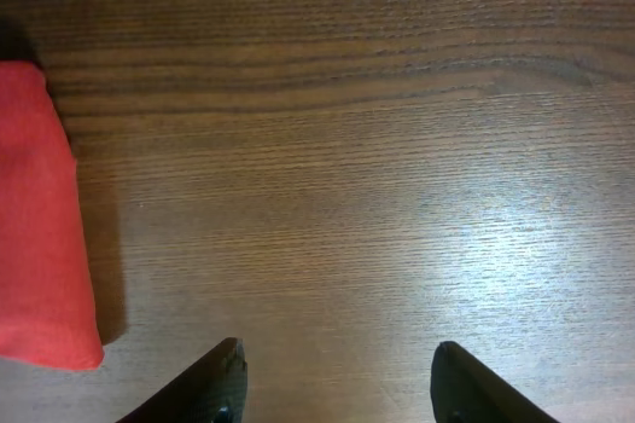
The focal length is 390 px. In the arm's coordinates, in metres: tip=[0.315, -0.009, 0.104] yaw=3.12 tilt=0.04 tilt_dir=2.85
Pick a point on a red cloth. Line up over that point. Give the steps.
Red cloth: pixel (23, 288)
Going straight down, the gripper lands at: (331, 188)
Gap right in the picture ≈ -0.149 m
Gap up in the picture ≈ -0.039 m
Picture right, in the arm's axes = (cos(yaw), sin(yaw)) = (cos(3.12), sin(3.12)) = (-1.000, 0.022)
Picture up, in the arm's axes = (-sin(yaw), cos(yaw)) = (-0.022, -1.000)
Move = gap right × picture right + gap up × picture up = -0.149 × (-1.000, 0.022) + (-0.039) × (-0.022, -1.000) = (0.150, 0.036) m
New position = tip + move = (0.315, -0.009) + (0.150, 0.036) = (0.465, 0.027) m
Length of the move = √(0.150² + 0.036²) = 0.154 m
Lined up before moving (within 0.02 m)? 0.154 ≥ 0.02, so no
